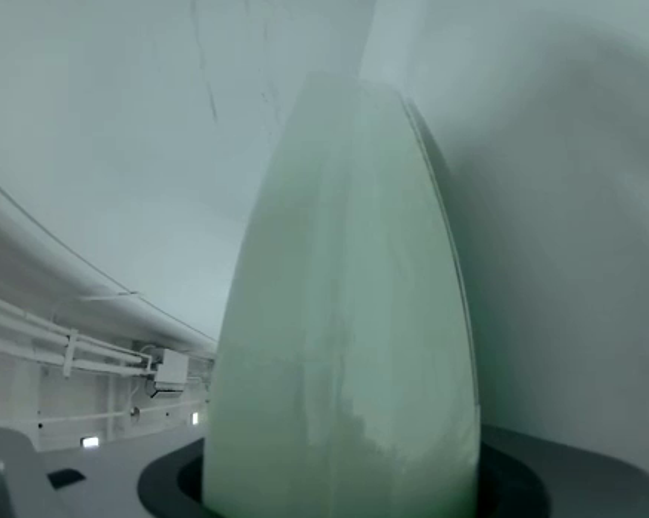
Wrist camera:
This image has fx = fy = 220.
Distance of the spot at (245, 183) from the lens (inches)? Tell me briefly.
From the lens, the spot at (245, 183) is about 28.7 inches away.
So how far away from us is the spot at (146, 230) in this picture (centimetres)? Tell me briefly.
Measured from the camera, the spot at (146, 230) is 91.6 centimetres away.
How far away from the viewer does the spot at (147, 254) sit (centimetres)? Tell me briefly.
Seen from the camera, the spot at (147, 254) lies at a depth of 109.3 centimetres.
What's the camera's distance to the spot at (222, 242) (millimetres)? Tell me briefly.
The spot at (222, 242) appears at a camera distance of 1036 millimetres.
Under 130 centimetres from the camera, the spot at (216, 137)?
Yes
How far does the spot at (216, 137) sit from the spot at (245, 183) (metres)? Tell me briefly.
The spot at (216, 137) lies at a distance from the spot at (245, 183) of about 0.185 metres.
